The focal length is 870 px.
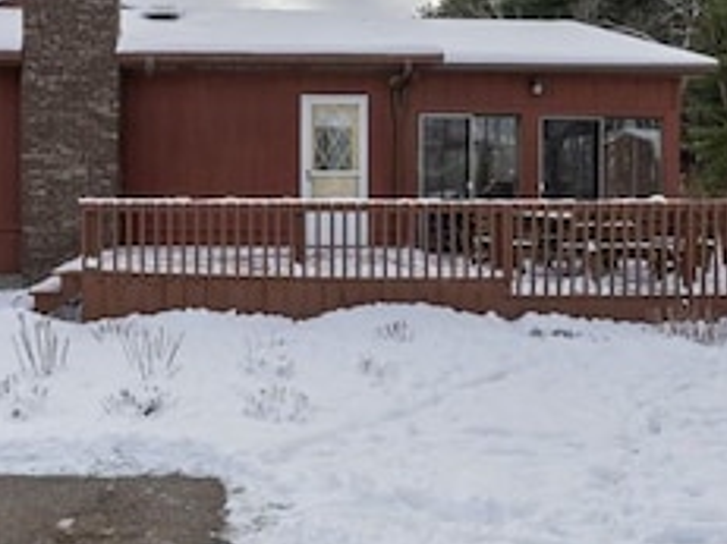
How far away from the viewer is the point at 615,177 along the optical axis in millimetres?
12829

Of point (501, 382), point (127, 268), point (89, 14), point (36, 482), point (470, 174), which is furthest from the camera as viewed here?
point (470, 174)

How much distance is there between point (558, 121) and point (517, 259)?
464 cm

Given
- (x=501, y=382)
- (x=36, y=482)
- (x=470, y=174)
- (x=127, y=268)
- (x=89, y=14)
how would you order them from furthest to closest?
(x=470, y=174) > (x=89, y=14) > (x=127, y=268) > (x=501, y=382) > (x=36, y=482)

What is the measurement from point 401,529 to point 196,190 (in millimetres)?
8128

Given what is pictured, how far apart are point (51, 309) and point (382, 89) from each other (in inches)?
219

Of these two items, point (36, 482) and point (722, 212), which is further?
point (722, 212)

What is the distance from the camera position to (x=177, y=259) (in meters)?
8.24

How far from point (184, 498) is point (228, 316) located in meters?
3.74

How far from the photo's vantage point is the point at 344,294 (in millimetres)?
8253

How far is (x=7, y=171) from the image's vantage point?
10.9m

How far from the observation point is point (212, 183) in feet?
37.5

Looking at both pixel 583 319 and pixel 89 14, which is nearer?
pixel 583 319

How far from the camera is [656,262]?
8637mm

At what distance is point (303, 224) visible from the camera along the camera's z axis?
8.54m

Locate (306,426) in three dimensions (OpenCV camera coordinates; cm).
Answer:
(-38, 93, 549)

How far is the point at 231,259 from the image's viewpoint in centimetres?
830

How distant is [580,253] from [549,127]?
171 inches

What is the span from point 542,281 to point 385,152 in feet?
13.5

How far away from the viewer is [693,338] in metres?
8.20

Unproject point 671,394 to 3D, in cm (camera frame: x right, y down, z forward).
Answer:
(207, 80, 637)

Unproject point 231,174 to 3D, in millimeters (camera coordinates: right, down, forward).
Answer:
(-1818, -1347, 11467)

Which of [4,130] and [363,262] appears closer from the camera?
[363,262]
